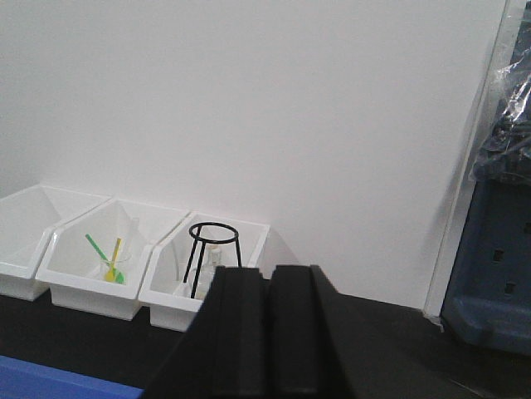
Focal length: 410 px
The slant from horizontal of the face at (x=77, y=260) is 82 degrees.
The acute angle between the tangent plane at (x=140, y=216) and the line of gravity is 5 degrees.
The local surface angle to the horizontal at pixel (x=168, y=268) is 84 degrees.
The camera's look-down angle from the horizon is 17 degrees.
